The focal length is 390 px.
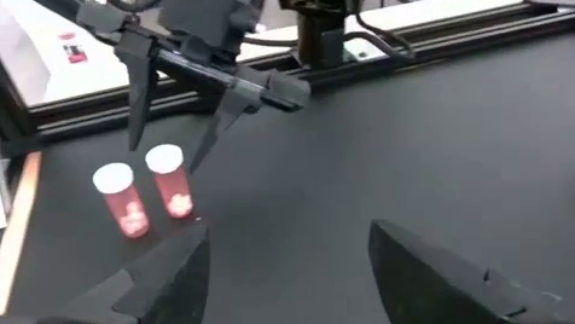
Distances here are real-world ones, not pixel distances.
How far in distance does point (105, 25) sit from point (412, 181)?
28.1 cm

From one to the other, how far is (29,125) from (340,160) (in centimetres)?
32.9

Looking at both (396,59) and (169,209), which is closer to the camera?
(169,209)

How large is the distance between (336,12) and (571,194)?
27.4cm

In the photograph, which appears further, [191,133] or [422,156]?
[191,133]

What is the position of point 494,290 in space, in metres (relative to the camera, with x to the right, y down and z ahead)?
(0.034, 0.022, 0.068)

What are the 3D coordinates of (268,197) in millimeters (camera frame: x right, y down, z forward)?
(-17, 31, 342)

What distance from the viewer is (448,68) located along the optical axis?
495 millimetres

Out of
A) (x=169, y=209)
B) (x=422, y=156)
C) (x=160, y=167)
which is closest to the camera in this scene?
(x=160, y=167)

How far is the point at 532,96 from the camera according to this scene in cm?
44.0

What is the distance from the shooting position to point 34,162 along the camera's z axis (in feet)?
1.28

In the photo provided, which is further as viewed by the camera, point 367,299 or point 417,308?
point 367,299

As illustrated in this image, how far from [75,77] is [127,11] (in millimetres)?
265

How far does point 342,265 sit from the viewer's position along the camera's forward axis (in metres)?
0.29

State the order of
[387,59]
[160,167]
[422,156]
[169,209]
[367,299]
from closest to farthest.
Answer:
[367,299] < [160,167] < [169,209] < [422,156] < [387,59]

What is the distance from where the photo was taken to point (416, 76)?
48.2 cm

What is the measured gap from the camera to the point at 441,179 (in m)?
0.35

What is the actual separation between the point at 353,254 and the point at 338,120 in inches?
6.77

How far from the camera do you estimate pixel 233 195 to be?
34.6 cm

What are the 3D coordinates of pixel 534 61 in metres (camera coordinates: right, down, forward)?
(0.294, -0.121, 0.495)

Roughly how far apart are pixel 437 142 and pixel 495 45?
0.725 ft

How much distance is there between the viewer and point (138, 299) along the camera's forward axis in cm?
6.0

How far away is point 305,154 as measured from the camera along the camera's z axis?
386 millimetres
